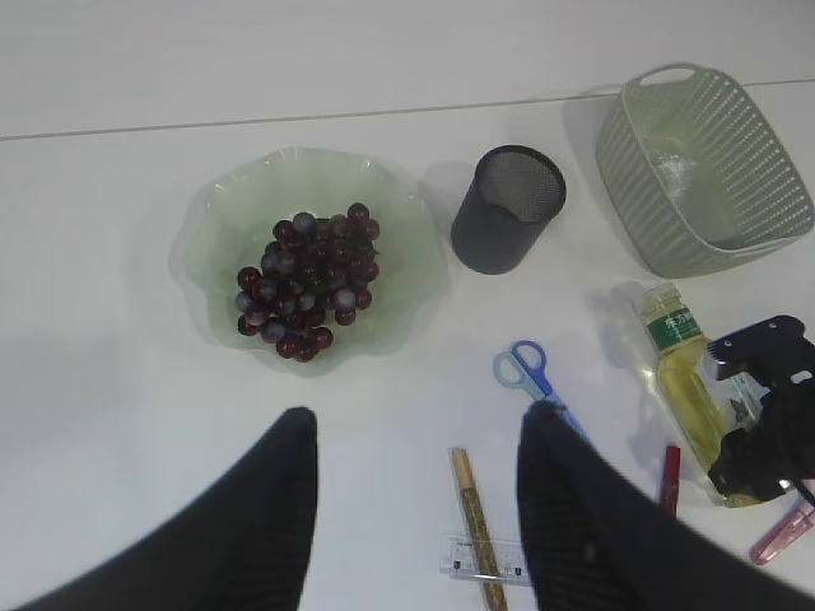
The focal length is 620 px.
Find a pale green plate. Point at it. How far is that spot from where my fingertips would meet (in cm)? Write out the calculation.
Where the fingertips would meet: pixel (420, 449), depth ≈ 12.0 cm
Pale green plate: pixel (318, 181), depth ≈ 60.0 cm
Forward = object depth − fingertip depth = 60.0 − 12.0 = 48.0 cm
Right of the fingertips ≈ -8.8 cm
Down from the fingertips ≈ -13.0 cm
Total distance = √(forward² + right² + down²) = √(48.0² + (-8.8)² + (-13.0)²) = 50.5 cm
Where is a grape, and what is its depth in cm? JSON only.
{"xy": [344, 298], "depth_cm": 51.5}
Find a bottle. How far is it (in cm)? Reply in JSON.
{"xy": [708, 406], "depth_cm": 55.5}
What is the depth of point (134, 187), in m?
0.60
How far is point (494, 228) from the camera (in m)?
0.55
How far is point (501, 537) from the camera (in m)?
0.52
